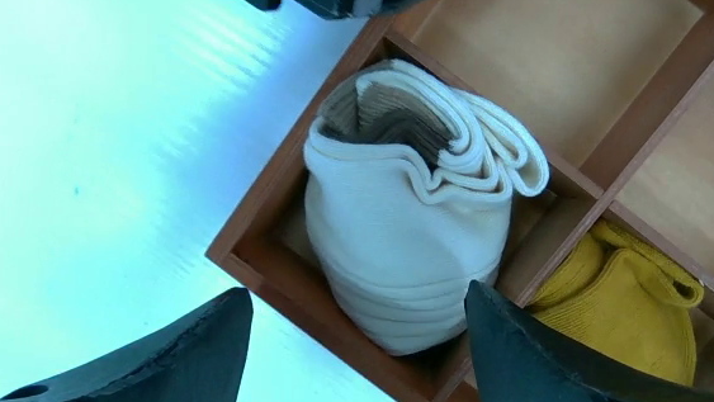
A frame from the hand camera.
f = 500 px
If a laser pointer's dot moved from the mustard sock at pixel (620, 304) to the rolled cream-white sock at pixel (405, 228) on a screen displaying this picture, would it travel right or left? left
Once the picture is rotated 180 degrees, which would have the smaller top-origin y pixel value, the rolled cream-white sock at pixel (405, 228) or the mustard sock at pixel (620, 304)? the mustard sock
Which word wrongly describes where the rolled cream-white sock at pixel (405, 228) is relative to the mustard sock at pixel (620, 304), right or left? right
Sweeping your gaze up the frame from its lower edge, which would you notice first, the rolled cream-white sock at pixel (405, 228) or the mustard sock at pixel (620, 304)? the mustard sock
